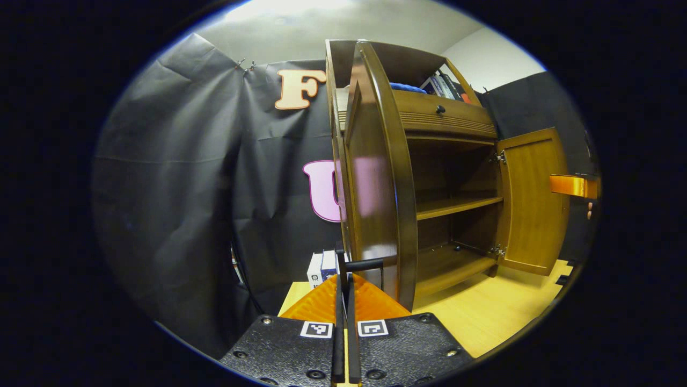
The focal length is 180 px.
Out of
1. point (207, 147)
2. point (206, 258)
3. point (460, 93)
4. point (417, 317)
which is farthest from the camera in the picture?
point (460, 93)

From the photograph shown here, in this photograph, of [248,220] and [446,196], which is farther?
[446,196]

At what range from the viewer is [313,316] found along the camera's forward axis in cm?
6.9

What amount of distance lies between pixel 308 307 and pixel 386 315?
4.4 centimetres

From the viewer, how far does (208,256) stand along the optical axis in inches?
14.26

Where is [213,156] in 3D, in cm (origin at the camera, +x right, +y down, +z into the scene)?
(-40.9, -14.1, 41.8)

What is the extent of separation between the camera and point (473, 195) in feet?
1.845

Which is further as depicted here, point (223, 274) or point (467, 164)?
point (467, 164)

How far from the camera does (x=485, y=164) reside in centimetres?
46.6

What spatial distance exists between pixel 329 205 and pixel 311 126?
0.411 metres

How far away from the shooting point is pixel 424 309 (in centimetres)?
38.1

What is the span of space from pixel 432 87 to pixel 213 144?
892mm

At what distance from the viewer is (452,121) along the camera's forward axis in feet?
1.182

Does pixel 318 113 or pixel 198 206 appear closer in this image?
pixel 198 206

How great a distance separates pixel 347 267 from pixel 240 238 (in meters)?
0.536

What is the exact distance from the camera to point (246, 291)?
0.487 meters

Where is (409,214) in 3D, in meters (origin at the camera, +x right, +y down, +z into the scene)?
(0.047, 0.015, 0.113)

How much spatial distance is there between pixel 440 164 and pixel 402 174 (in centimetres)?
76.2

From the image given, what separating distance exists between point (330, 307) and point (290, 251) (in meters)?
0.670

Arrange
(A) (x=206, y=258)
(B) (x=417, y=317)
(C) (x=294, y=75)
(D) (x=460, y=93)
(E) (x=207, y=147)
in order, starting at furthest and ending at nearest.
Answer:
(C) (x=294, y=75)
(D) (x=460, y=93)
(E) (x=207, y=147)
(A) (x=206, y=258)
(B) (x=417, y=317)

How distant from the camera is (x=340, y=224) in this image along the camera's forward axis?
2.424 ft

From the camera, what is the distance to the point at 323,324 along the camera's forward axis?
6.0cm

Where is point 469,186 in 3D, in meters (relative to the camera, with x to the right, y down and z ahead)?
(0.539, -0.043, 0.583)
